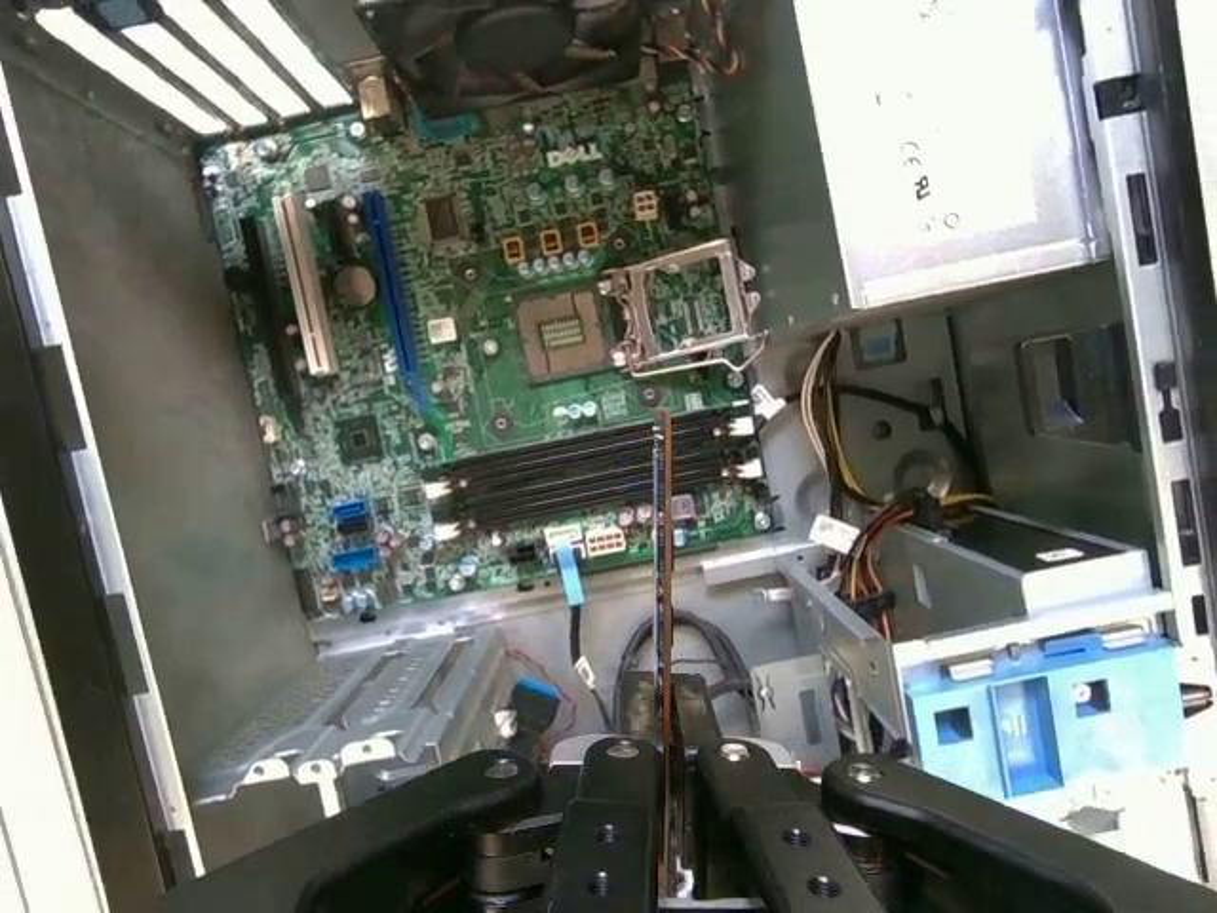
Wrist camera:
the processor chip at pixel column 560, row 324 z distance from camera - 369 millimeters.
the processor chip at pixel column 560, row 324 span across - 39 millimeters.
